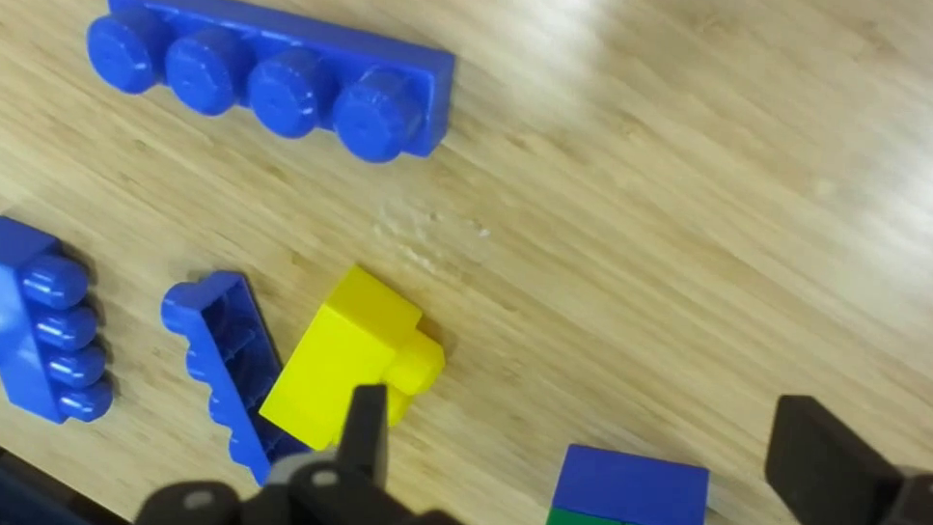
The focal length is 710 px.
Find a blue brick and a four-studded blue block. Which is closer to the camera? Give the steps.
Blue brick: at (343, 80), depth ~ 24.6 cm
Four-studded blue block: at (209, 312), depth ~ 33.7 cm
Depths: 24.6 < 33.7
Answer: blue brick
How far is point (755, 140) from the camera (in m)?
0.228
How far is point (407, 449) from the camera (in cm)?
39.1
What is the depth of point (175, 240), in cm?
35.3
